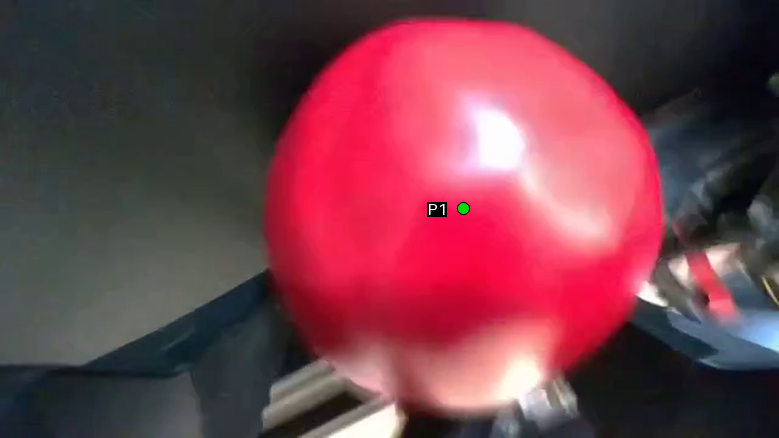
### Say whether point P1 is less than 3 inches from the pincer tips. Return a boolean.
true

